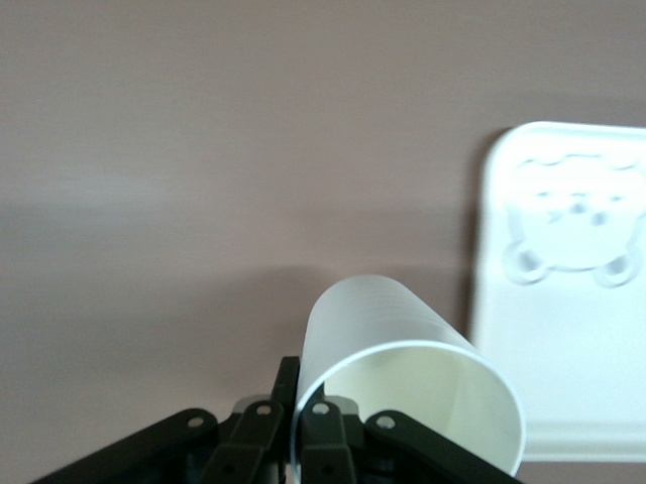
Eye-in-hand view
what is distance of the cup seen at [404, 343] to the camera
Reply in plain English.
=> The camera is 117 millimetres from the cup seen at [404, 343].
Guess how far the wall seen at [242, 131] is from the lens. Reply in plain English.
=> The wall seen at [242, 131] sits about 242 millimetres away.
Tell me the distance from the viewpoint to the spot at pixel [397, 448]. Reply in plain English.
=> 102 millimetres or so.
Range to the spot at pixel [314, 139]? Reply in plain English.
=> The depth is 245 millimetres.
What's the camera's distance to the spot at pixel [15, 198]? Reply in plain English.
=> It's 238 millimetres away.
